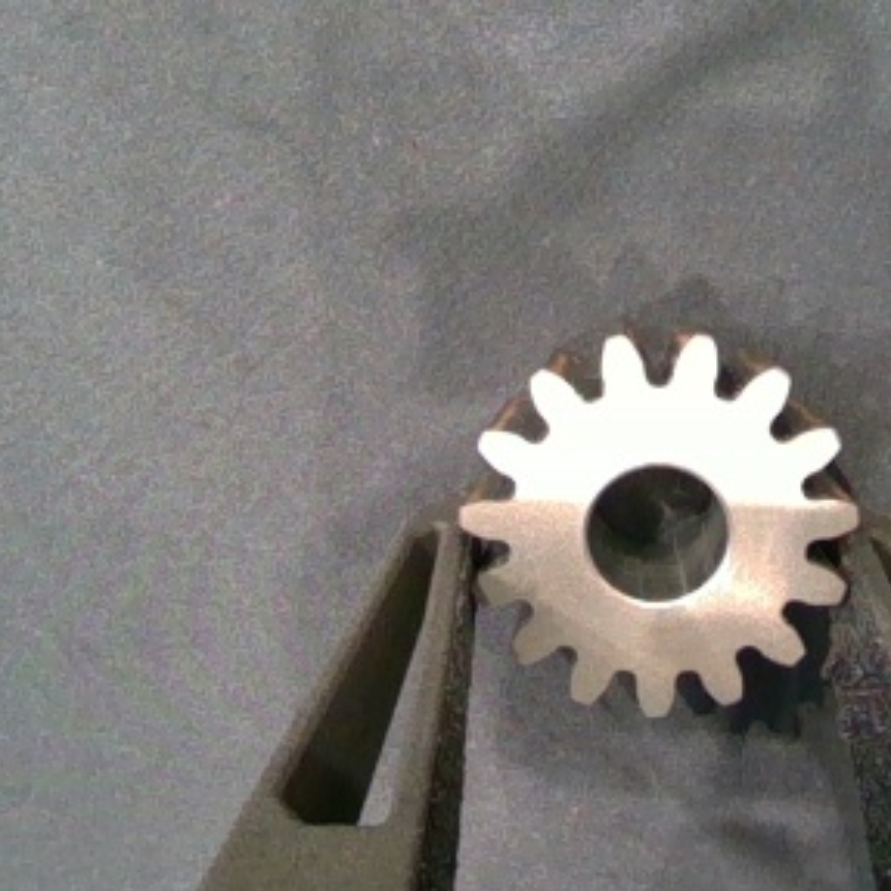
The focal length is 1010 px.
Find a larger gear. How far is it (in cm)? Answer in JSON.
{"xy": [656, 526], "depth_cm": 12.4}
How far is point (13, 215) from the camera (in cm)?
12.3
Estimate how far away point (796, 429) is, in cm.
10.9
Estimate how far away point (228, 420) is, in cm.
12.9
